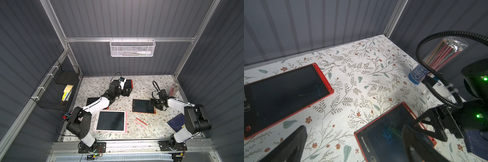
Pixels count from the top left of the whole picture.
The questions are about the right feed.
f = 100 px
Relative to the jaws, the side-to-side position of the back red tablet at pixel (282,96) is 8.1 in to the left.
Projected onto the approach axis, the distance from the fingertips to the back red tablet at pixel (282,96) comes to 6.4 in.
